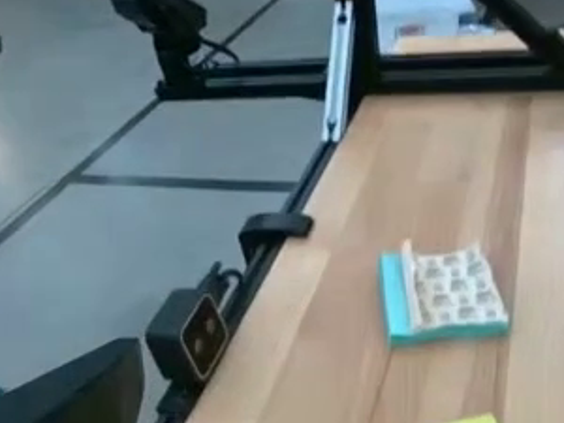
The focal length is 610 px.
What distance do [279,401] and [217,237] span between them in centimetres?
163.3

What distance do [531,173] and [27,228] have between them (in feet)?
6.869

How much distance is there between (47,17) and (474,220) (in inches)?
192.05

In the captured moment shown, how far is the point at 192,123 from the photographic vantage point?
9.091 feet

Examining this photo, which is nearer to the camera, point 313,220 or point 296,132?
point 313,220

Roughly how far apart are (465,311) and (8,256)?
2.043 metres

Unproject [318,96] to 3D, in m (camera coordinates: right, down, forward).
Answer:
(0.045, -0.137, 0.747)

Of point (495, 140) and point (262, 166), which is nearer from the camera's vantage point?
point (495, 140)

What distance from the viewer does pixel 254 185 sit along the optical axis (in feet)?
7.269

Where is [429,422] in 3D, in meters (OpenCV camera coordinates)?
(0.084, 0.120, 0.335)

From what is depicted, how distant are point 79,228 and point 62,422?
2228mm

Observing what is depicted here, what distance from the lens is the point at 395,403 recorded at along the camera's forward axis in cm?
35.0

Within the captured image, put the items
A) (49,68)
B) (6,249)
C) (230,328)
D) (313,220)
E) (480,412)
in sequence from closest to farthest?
1. (480,412)
2. (230,328)
3. (313,220)
4. (6,249)
5. (49,68)

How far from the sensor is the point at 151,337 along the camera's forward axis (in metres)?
0.365

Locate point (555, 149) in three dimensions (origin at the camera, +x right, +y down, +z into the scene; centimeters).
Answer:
(24.6, -5.5, 54.2)

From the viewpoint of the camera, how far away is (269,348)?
1.336 feet

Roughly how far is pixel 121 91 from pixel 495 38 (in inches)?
109.26

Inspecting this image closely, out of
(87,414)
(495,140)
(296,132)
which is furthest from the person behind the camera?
(296,132)

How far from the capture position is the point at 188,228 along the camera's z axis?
2.062 metres

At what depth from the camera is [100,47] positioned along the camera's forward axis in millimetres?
3952

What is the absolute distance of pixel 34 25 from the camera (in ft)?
15.307

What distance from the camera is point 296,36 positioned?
320.2 cm

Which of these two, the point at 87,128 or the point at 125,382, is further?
the point at 87,128
